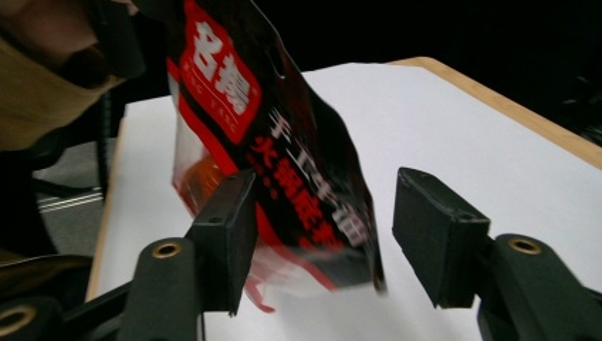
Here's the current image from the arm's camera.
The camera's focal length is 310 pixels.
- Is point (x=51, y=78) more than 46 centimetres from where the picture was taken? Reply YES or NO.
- NO
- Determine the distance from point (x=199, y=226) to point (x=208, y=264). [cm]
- Close to 0.9 centimetres.
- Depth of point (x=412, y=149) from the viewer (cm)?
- Approximately 37.4 centimetres.
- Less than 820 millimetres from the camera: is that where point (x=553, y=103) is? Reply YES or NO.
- NO
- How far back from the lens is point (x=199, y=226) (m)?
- Estimated at 0.065 metres.
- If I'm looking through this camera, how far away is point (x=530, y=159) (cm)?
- I'd estimate 34.9 centimetres.
